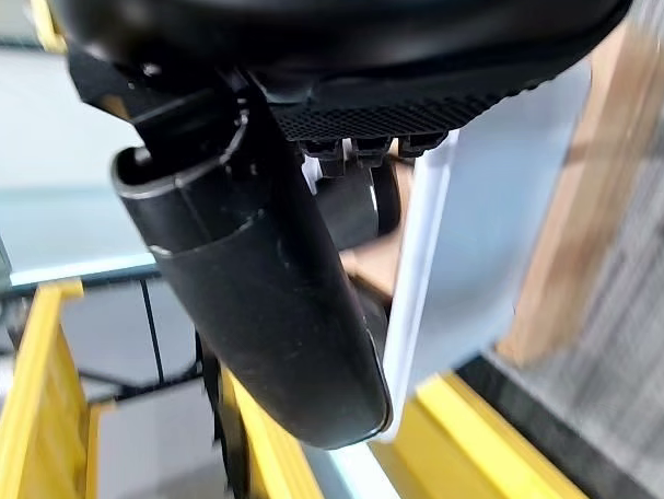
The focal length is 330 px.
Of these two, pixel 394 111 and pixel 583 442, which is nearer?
pixel 394 111

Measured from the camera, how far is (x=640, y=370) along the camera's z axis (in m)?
0.580

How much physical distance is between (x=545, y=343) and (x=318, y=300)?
0.761m

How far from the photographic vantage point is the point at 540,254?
1.874 feet

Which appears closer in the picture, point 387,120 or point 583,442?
point 387,120

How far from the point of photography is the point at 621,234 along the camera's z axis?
1.931 ft

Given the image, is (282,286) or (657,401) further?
(657,401)

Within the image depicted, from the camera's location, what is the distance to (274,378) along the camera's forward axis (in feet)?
0.272

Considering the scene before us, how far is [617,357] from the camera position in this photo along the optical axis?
0.612 meters

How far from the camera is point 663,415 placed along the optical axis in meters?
0.554

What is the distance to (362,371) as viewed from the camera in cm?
9.4

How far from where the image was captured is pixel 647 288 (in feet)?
1.849

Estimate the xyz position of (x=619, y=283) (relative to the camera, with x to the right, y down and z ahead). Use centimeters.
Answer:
(52.7, 6.3, 59.8)

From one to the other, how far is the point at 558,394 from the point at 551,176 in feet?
1.641

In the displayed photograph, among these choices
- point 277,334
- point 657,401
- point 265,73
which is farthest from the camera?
point 657,401

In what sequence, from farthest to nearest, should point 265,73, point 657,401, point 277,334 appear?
point 657,401, point 277,334, point 265,73

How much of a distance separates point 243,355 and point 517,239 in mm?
553

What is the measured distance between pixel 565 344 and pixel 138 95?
85.7 centimetres

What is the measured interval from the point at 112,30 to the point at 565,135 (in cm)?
60.5

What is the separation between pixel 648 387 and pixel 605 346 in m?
0.089

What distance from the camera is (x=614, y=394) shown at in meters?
0.621

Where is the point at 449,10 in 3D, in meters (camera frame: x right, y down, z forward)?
(0.016, -0.033, 0.047)

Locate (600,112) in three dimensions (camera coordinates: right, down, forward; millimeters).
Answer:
(417, -213, 512)
